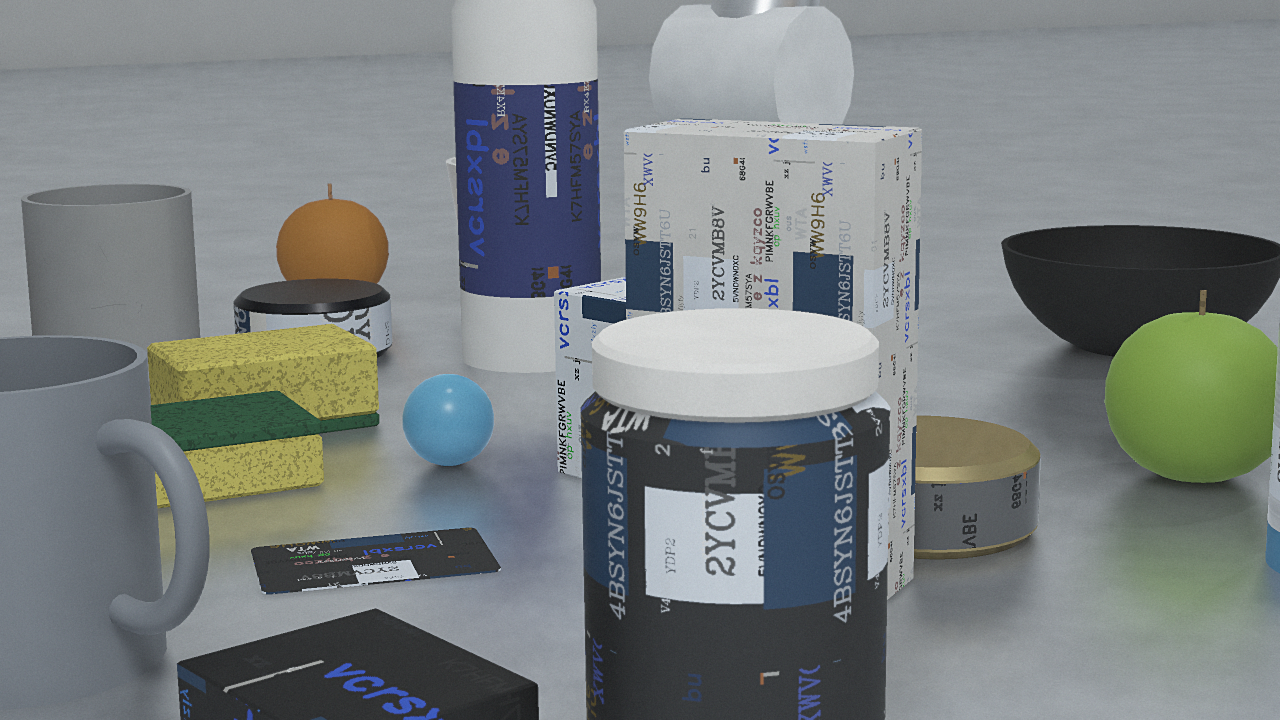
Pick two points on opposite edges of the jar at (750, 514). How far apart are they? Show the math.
Physical span: about 8.0 cm
Endpoints: (583, 514), (888, 514)
Span in the image = 888 - 583 = 305 px
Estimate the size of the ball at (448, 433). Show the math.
Physical span: about 3.9 cm
Endpoints: (448, 374), (448, 465)
Span in the image = 465 - 374 = 91 px
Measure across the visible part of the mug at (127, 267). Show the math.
Physical span: about 8.4 cm
Endpoints: (27, 274), (195, 263)
Span in the image = sqrt((195 - 27)^2 + (274 - 263)^2) = 168 px
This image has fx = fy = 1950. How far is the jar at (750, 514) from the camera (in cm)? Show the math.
Distance from the camera = focal length * physical span / span in the image = 1950 * 8.0 / 305 = 51.1 cm
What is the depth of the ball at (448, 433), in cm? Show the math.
Distance from the camera = focal length * physical span / span in the image = 1950 * 3.9 / 91 = 83.6 cm
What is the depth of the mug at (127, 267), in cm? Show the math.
Distance from the camera = focal length * physical span / span in the image = 1950 * 8.4 / 168 = 97.5 cm
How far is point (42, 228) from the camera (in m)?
0.991
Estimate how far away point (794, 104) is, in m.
1.200
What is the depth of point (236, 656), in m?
0.556
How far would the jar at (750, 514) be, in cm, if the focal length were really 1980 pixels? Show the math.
Distance from the camera = focal length * physical span / span in the image = 1980 * 8.0 / 305 = 51.9 cm
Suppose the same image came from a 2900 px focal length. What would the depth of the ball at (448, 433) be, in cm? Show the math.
Distance from the camera = focal length * physical span / span in the image = 2900 * 3.9 / 91 = 124.3 cm
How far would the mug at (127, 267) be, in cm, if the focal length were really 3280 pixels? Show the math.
Distance from the camera = focal length * physical span / span in the image = 3280 * 8.4 / 168 = 164.0 cm
